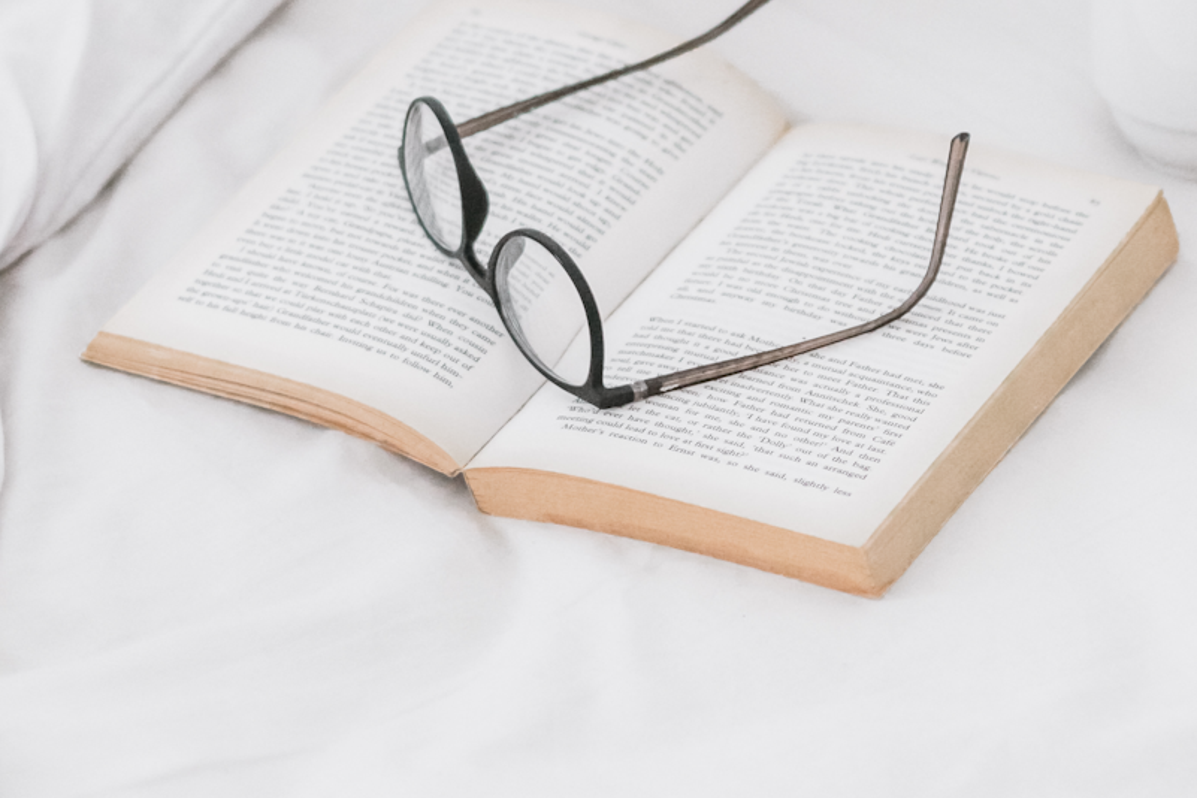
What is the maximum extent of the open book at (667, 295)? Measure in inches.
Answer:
9.1 in or so.
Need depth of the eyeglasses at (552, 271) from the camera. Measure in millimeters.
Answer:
Close to 764 mm.
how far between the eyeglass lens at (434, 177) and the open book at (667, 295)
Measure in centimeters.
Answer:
7.6 cm
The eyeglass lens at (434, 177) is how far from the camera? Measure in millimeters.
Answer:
Close to 798 mm.
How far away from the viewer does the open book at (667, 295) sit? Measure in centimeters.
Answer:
Roughly 76.2 cm.
